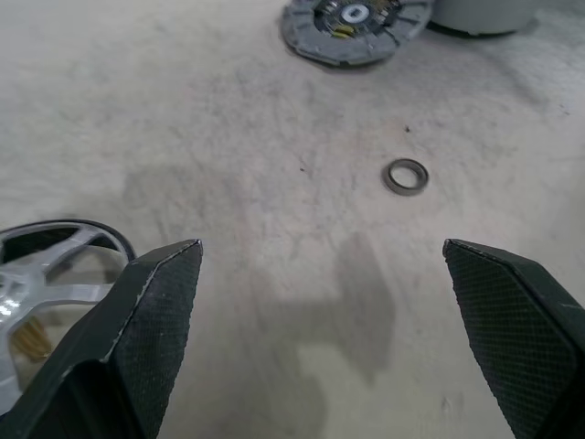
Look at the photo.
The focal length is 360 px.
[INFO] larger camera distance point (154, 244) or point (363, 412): point (154, 244)
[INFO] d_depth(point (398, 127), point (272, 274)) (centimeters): 4.4
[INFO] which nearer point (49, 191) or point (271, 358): point (271, 358)
